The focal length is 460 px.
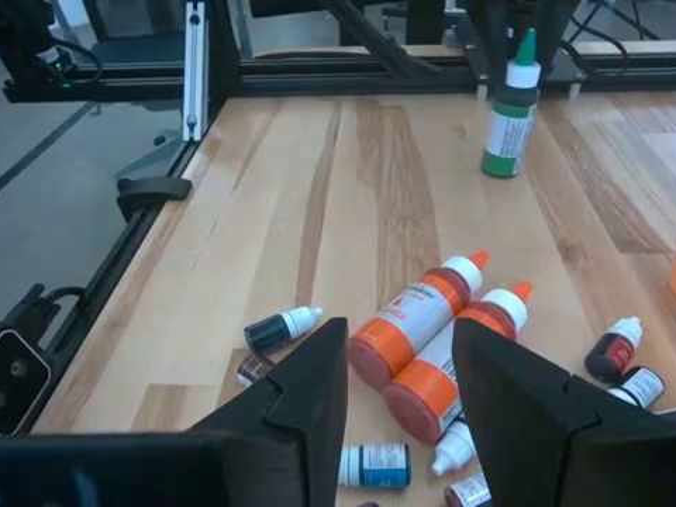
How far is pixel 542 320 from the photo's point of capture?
284 mm

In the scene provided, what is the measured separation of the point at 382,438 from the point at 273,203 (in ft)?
0.750

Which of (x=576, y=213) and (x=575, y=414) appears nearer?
(x=575, y=414)

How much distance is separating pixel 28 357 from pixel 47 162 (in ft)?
7.552

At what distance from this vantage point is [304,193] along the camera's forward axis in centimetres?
40.7

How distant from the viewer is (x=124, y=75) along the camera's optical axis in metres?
0.611

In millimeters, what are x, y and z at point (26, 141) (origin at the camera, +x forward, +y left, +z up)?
(2315, 1540, 554)

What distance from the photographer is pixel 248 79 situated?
57.4 cm

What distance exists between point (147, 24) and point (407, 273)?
207.0 centimetres

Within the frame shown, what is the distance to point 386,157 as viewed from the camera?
44.7cm

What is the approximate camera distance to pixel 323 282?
32.3 centimetres

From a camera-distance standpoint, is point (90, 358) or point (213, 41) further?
point (213, 41)

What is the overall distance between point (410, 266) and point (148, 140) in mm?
2262

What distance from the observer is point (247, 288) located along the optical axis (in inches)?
12.71

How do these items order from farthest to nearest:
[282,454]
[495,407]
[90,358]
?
1. [90,358]
2. [495,407]
3. [282,454]

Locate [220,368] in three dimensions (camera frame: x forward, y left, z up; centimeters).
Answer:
(27.4, 6.9, -6.8)

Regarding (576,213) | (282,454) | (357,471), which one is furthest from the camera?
(576,213)

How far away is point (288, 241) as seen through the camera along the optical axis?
1.178ft

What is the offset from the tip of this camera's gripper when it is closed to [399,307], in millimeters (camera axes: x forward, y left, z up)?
(147, -19, -11)

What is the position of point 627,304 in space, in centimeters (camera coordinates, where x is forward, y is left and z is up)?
(28.9, -18.9, -3.4)

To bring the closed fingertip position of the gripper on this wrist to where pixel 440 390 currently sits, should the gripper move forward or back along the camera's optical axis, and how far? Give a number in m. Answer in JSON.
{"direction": "forward", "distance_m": 0.108}

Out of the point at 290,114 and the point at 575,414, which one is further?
the point at 290,114

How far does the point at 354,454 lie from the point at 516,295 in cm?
13.4

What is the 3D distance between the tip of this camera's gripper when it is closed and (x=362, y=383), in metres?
0.161

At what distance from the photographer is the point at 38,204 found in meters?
1.901

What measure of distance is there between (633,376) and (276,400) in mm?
233

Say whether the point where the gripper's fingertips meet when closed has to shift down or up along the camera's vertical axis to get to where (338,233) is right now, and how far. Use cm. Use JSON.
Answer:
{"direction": "up", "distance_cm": 3.5}
